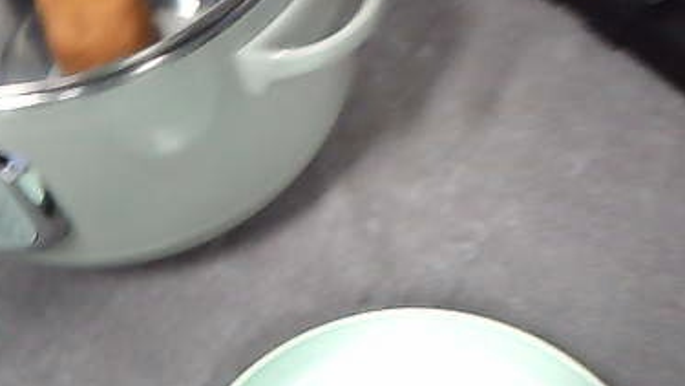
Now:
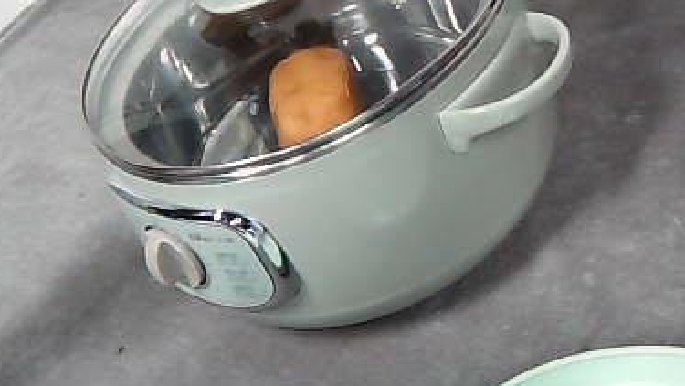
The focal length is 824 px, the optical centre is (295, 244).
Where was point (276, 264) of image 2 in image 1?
[39, 205]
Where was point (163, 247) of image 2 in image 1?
out of view
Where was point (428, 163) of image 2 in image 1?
[220, 107]
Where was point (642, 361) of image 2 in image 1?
[420, 323]
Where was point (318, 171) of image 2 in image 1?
[96, 108]
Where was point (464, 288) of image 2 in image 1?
[249, 226]
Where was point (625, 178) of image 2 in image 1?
[415, 118]
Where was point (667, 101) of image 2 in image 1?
[460, 37]
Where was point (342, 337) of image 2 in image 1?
[115, 275]
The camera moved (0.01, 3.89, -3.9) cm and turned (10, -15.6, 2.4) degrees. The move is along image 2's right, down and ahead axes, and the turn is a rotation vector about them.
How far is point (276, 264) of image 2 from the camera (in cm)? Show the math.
In image 1: (39, 205)
Lens distortion: small
With the camera's turn undone = (39, 205) rotated by (-10, 15.6, -2.4) degrees = (272, 355)
Shift in y = 355 - 264 = 91 px
Pixels from centre = 355 - 244 = 111 px
Depth = (focal length * move down - pixels from centre * move ahead) / shift = (824 * 3.89 - 111 * (-3.9)) / 91 = (3205.36 - (-432.9)) / 91 = 3638.26 / 91 = 40.0 cm
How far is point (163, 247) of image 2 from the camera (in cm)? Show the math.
In image 1: out of view, so can't triangulate
Depth: about 41.1 cm
